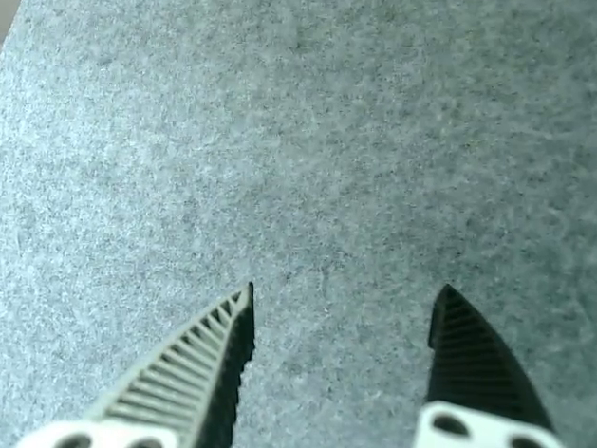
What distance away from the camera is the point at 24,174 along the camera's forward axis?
26.9 cm

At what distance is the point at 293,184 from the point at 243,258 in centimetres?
4.6

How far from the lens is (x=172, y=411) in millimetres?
80

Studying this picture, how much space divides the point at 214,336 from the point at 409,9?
0.19 m

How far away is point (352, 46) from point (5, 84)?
23.6 cm

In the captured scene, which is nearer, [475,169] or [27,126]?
[475,169]

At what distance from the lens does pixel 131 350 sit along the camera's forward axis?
0.23m

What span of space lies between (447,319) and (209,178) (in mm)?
158

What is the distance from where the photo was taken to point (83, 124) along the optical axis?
263 millimetres

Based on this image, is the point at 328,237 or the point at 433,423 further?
the point at 328,237

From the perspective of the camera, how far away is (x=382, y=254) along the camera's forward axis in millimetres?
200

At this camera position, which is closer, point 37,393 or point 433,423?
point 433,423

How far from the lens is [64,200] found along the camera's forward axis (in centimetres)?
25.7

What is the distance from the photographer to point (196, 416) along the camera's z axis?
7.9cm

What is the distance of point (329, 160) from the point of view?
21.3cm

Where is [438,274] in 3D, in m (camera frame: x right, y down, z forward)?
(0.063, 0.023, 0.192)

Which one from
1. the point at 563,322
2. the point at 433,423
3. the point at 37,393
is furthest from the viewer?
the point at 37,393

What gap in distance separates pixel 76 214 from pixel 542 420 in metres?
0.25

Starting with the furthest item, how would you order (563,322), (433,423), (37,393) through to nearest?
(37,393) → (563,322) → (433,423)

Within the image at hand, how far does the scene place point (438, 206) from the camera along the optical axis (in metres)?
0.20

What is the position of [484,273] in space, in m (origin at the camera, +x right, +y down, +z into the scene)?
(0.081, 0.022, 0.188)

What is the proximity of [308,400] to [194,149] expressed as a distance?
14.4 cm

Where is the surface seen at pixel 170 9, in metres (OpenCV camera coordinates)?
(-0.077, -0.129, 0.258)
